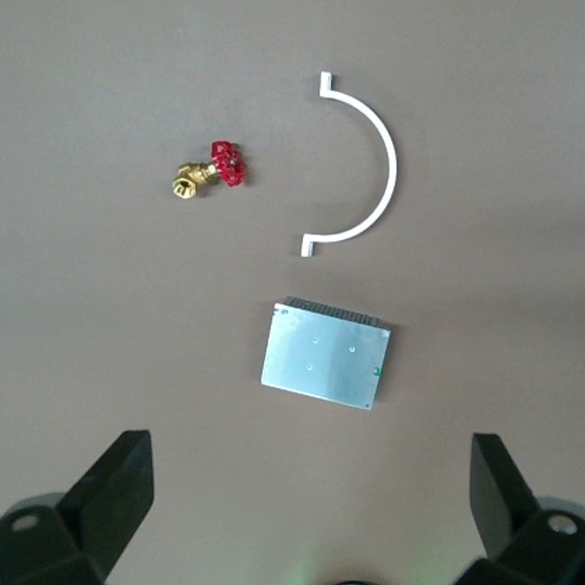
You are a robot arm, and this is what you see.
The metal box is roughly thirteen centimetres across.
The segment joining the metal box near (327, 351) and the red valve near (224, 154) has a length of twenty-four centimetres.
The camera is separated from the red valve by fifty-seven centimetres.
